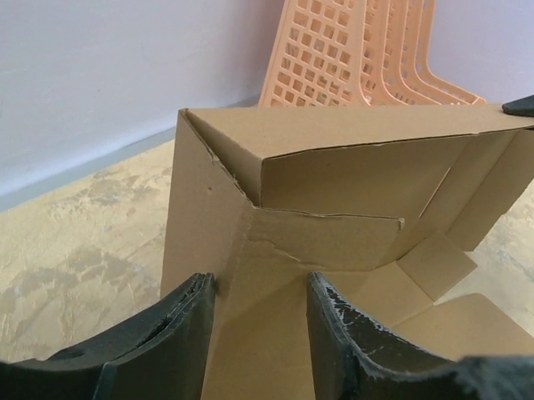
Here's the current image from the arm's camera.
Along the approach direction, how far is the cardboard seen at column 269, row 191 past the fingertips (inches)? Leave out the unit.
0.6

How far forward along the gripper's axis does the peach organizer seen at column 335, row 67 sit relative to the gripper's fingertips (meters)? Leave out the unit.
0.418

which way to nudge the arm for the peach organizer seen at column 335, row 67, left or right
right

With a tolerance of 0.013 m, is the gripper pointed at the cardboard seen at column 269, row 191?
no

